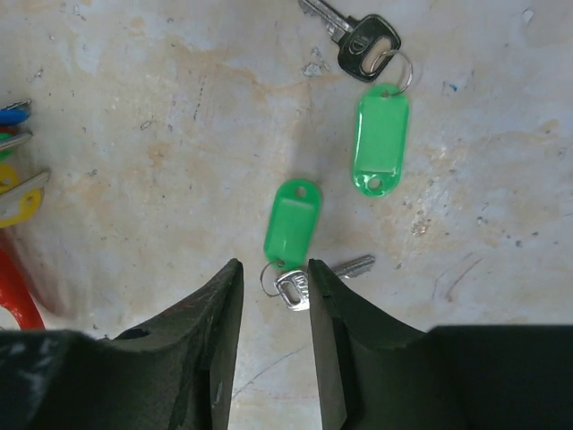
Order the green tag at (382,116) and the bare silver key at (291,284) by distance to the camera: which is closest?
The green tag.
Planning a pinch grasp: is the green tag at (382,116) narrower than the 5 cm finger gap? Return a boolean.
True
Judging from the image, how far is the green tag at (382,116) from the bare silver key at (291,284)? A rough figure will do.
Approx. 10 cm.
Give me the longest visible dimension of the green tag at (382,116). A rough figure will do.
Approx. 5 cm.
